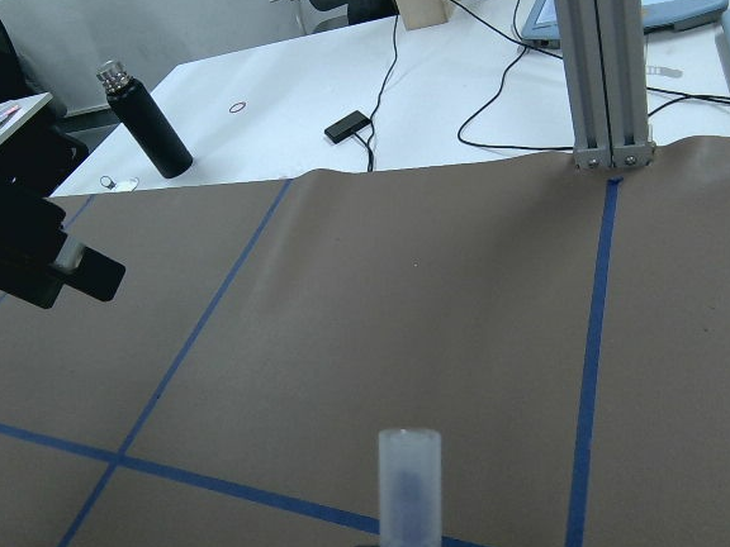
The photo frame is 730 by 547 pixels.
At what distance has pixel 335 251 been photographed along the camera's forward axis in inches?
25.08

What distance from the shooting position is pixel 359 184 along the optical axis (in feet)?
2.32

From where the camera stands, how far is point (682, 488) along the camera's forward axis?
359mm

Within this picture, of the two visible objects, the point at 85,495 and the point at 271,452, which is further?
the point at 85,495

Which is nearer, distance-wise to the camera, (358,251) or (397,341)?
(397,341)

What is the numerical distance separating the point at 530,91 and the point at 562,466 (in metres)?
0.67

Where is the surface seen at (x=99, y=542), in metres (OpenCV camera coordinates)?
(-0.221, 0.225, 0.488)

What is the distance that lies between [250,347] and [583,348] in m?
0.31

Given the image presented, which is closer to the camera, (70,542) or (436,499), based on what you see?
(436,499)

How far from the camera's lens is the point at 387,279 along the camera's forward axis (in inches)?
22.76

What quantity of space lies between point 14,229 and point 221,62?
1.34 m

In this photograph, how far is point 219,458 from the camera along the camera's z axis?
50.3 centimetres

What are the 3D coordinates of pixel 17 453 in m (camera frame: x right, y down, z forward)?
(-0.358, 0.186, 0.600)

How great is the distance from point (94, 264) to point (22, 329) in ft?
1.79

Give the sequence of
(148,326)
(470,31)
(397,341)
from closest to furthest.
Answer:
(397,341), (148,326), (470,31)

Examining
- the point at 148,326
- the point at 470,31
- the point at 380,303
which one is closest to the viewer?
the point at 380,303

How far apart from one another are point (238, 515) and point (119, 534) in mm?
112

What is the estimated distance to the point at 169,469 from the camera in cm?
51.5

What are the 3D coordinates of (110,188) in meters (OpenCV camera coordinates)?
(-0.520, -0.175, 1.190)

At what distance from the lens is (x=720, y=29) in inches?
32.57

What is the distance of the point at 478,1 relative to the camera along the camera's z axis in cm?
118.5

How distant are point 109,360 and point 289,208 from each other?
0.27 m

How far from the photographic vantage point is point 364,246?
624mm
